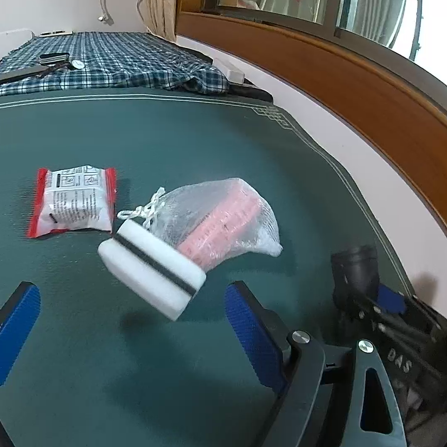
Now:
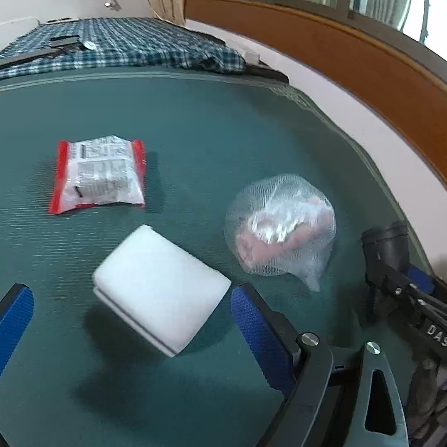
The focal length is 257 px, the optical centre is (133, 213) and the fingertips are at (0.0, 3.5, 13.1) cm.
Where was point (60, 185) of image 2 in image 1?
[38, 211]
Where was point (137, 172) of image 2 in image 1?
[107, 200]
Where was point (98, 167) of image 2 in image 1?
[71, 196]
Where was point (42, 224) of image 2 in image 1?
[21, 246]
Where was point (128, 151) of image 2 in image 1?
[100, 180]
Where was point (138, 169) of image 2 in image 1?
[109, 197]
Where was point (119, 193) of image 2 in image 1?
[90, 220]
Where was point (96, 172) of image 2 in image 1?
[68, 201]
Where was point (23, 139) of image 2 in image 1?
[7, 162]
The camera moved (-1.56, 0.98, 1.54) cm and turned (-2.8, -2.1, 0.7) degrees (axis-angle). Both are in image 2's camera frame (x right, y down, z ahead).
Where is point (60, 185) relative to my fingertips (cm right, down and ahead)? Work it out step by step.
Same point in image 1: (38, 211)
Lens distortion: small
With the camera's turn undone = (38, 211) rotated by (2.8, 2.1, -0.7) degrees = (48, 200)
Shift in y = 200 - 185 = 15 px
Pixels from centre = 200 - 213 = -13 px
Depth = (focal length × move down - pixels from centre × move ahead) / shift = (257 × 0.98 - (-13) × 1.54) / 15 = (251.86 - (-20.02)) / 15 = 271.88 / 15 = 18.1 cm
Right of the camera ≈ -5.3 cm
Down from the camera ≈ -2.0 cm
From the fingertips = (right, down, depth) - fingertips = (-5.3, -2.0, 18.1) - (0.0, 3.5, 13.1) = (-5.3, -5.5, 5.0) cm
Is that point where the fingertips would close? no
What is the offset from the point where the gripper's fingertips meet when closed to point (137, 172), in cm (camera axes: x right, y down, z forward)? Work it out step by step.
Same point in image 1: (107, 200)
Lens distortion: small
With the camera's turn undone = (107, 200) rotated by (2.8, 2.1, -0.7) degrees = (116, 188)
Shift in x = 116 - 137 = -21 px
Pixels from centre = 116 - 133 = -17 px
Depth = (focal length × move right - pixels from centre × move ahead) / shift = (257 × (-1.56) - (-17) × 1.54) / (-21) = (-400.92 - (-26.18)) / (-21) = -374.74 / (-21) = 17.8 cm
Right of the camera = (x - centre x) × depth / focal length = (137 - 133) × 17.8 / 257 = 0.3 cm
Down from the camera = (y - centre y) × depth / focal length = (172 - 213) × 17.8 / 257 = -2.8 cm
From the fingertips = (right, down, depth) - fingertips = (0.3, -2.8, 17.8) - (0.0, 3.5, 13.1) = (0.3, -6.3, 4.7) cm
Is that point where the fingertips would close? no
